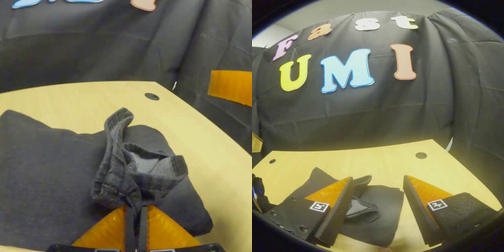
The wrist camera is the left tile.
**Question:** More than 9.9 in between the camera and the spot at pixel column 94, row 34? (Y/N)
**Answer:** Y

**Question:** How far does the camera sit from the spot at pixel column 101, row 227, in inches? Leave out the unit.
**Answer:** 3.8

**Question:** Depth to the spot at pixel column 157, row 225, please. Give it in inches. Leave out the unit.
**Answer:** 3.9

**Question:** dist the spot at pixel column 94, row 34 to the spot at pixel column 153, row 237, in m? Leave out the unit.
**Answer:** 0.747

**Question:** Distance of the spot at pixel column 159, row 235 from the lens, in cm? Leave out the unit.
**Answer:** 8.3

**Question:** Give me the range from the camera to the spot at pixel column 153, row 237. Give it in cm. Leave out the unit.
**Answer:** 8.1

